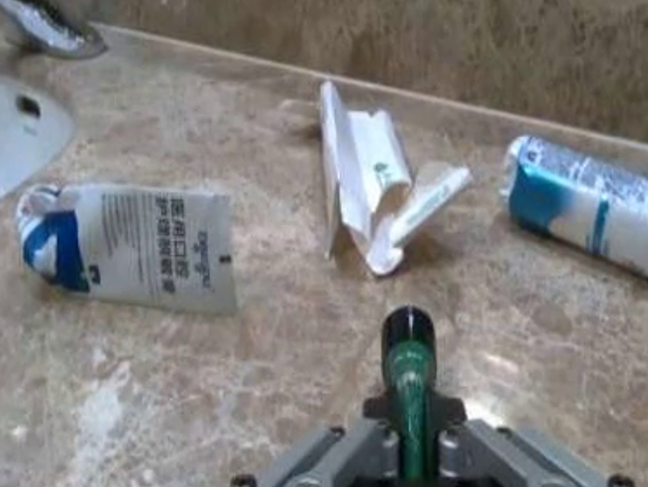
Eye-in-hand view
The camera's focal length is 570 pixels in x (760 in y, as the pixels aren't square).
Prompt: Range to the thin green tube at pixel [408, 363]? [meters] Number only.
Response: 0.213

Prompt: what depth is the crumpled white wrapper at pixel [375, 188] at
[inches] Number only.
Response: 13.3

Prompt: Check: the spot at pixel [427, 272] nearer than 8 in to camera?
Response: no

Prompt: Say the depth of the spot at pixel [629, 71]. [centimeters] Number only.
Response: 37.9

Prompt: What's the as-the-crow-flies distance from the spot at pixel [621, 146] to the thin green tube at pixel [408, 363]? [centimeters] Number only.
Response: 27.2

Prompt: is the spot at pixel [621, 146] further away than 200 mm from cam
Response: yes

